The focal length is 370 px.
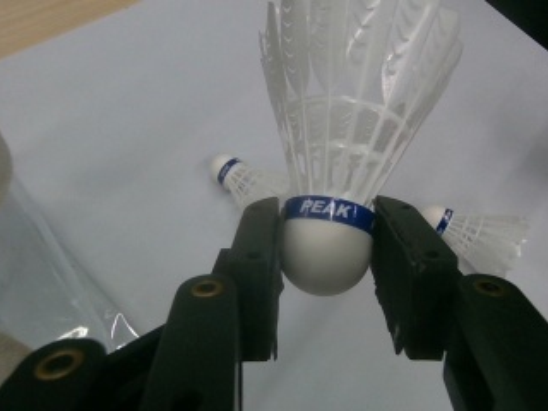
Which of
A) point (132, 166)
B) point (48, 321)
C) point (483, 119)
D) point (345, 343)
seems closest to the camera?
point (48, 321)

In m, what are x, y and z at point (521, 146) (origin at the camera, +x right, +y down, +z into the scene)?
(0.274, -0.066, 0.397)

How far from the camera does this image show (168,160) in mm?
311

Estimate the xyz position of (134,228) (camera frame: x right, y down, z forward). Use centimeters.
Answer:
(-10.5, 1.7, 28.5)

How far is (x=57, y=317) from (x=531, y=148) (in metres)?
0.476

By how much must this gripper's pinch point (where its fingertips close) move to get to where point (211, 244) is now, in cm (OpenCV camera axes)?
(-6.3, 2.2, 17.7)

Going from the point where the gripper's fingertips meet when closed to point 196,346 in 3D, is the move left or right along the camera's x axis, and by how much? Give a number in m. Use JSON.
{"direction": "left", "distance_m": 0.027}

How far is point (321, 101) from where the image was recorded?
9.1 centimetres

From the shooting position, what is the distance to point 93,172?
29.6 cm

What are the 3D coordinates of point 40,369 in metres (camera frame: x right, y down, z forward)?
(-0.034, 0.024, 0.056)

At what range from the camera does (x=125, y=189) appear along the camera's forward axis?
0.968 feet

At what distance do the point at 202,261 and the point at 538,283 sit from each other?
0.307 meters

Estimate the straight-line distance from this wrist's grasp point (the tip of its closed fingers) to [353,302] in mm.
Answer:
200

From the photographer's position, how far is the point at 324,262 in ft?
0.285

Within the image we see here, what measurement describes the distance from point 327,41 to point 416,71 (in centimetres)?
2.2

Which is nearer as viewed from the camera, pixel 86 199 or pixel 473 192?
pixel 86 199

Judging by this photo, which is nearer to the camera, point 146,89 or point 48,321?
point 48,321

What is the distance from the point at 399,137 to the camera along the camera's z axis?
0.089m

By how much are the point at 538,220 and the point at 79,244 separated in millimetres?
418

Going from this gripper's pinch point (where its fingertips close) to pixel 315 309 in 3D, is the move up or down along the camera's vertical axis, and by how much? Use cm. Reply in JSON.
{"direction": "down", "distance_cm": 7.2}

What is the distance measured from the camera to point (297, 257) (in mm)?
89

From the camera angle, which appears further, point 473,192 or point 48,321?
point 473,192

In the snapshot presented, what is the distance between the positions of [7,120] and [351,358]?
0.323 metres

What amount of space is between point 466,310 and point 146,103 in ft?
1.043

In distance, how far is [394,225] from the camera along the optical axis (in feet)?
0.284

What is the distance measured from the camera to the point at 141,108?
1.064 feet

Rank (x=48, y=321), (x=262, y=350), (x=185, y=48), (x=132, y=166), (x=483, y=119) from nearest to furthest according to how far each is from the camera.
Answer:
(x=262, y=350) → (x=48, y=321) → (x=132, y=166) → (x=185, y=48) → (x=483, y=119)
